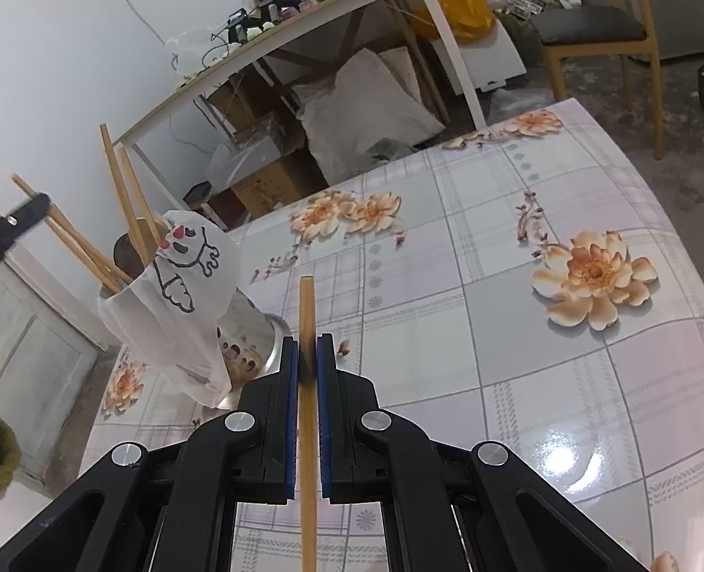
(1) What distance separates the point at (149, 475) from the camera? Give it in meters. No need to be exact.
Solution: 0.06
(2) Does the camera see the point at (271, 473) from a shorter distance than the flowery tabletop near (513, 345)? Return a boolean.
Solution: True
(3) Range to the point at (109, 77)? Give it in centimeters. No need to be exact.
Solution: 151
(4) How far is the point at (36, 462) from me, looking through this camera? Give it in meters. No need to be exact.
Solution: 1.10
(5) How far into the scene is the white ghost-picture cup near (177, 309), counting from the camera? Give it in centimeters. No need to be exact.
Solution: 25
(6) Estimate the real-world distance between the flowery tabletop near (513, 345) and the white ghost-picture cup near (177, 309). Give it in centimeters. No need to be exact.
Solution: 25
